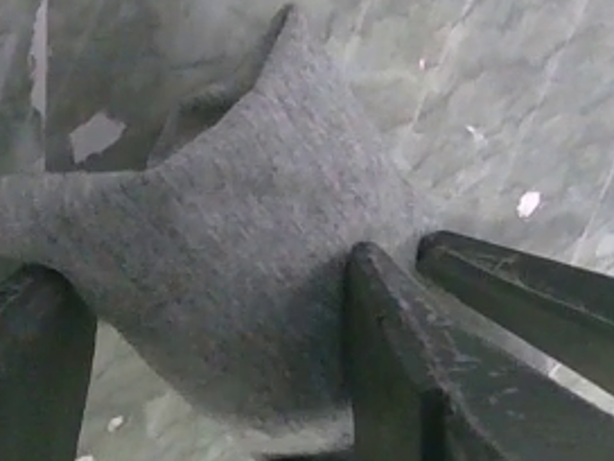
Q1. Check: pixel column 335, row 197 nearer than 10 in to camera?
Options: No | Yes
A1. Yes

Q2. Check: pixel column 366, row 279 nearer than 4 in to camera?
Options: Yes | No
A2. No

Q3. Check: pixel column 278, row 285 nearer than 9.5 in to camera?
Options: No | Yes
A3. Yes

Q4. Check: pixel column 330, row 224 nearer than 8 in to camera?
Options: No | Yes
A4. Yes

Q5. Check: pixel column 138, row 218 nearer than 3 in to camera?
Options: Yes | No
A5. No

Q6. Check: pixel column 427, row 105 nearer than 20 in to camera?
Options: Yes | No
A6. Yes

